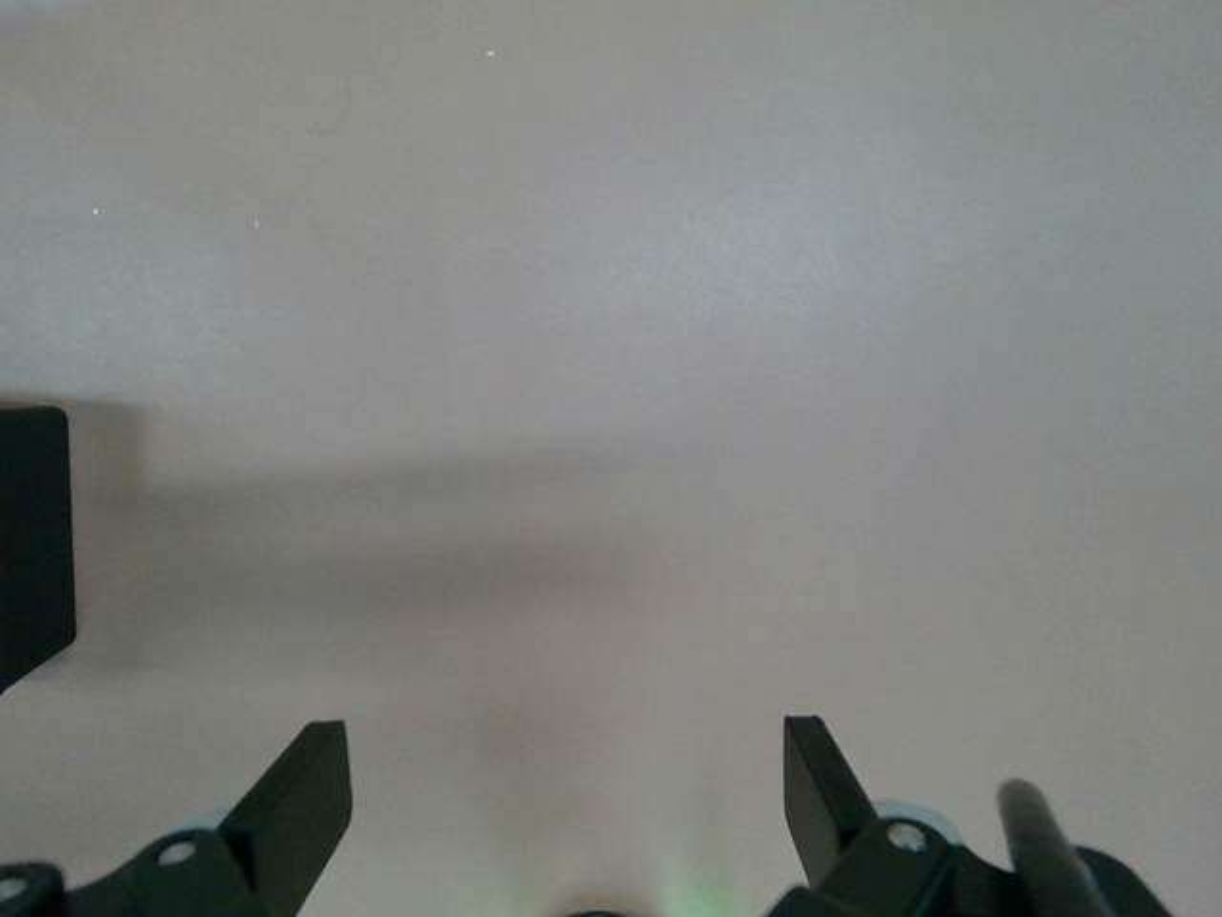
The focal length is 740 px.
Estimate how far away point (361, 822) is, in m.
0.701
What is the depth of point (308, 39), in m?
0.583
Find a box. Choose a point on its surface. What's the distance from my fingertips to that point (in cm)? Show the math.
Where the fingertips would meet: pixel (567, 730), depth ~ 16.4 cm
Box: pixel (31, 535), depth ~ 59.7 cm
Ahead = object depth - fingertip depth = 59.7 - 16.4 = 43.3 cm
Right of the fingertips ~ -46.6 cm
Down from the fingertips ~ 0.1 cm
Straight-line distance = sqrt(ahead**2 + right**2 + down**2) = sqrt(43.3**2 + (-46.6)**2 + 0.1**2) = 63.6 cm
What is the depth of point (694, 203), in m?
0.596
